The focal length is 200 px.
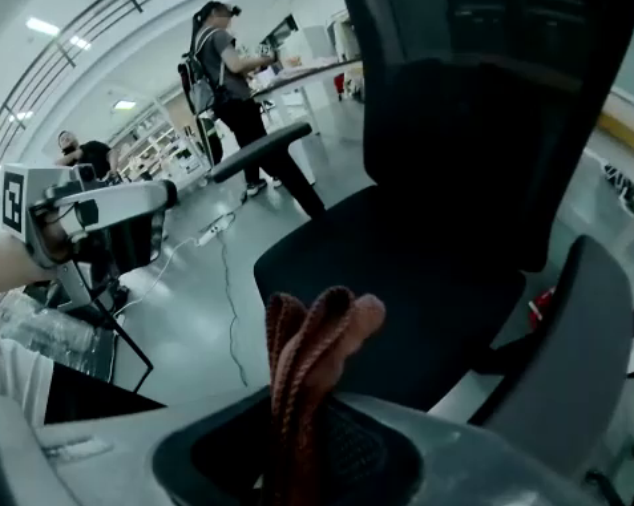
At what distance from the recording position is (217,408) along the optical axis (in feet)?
0.191

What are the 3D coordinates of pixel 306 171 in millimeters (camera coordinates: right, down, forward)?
(-73, -622, 1523)

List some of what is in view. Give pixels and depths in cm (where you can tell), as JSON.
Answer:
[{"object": "office chair", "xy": [464, 146]}, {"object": "reddish cloth", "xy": [310, 371], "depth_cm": 7.9}]

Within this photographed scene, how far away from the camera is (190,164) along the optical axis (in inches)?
117.20

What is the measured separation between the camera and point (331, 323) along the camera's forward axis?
9.3cm

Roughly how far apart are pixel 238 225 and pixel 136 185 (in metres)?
1.544

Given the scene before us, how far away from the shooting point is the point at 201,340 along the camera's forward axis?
94.9 cm

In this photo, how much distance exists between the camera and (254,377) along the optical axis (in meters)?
0.757

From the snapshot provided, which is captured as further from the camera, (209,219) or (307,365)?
(209,219)

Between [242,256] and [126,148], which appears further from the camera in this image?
[126,148]

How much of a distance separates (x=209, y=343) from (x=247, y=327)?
0.259 meters

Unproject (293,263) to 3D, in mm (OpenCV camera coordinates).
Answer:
(-57, 25, 483)

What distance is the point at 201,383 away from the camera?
2.579 ft

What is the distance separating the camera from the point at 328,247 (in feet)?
1.595

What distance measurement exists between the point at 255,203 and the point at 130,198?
1.677 metres

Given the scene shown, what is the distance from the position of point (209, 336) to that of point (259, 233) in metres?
0.775

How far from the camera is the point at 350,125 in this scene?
2317mm
